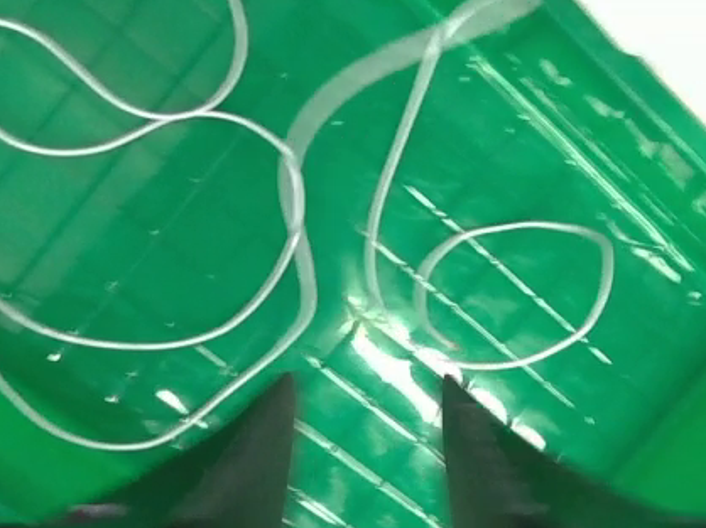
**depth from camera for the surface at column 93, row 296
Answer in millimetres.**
257

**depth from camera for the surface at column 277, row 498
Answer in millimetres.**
125

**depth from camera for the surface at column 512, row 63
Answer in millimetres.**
252

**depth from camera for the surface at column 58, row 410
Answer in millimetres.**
258

